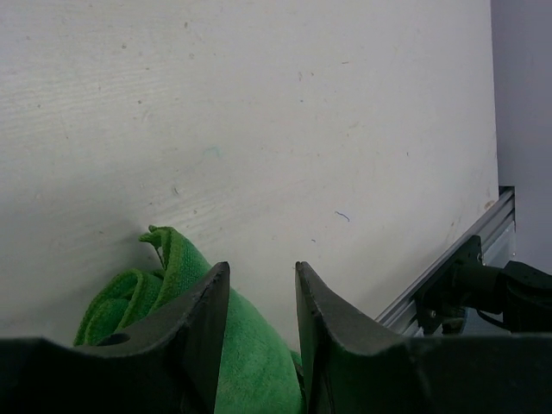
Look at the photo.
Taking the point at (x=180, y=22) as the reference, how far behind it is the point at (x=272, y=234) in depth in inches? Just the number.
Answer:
2.4
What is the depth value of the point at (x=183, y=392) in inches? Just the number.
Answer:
2.7
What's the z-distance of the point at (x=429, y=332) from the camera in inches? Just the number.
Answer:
17.5
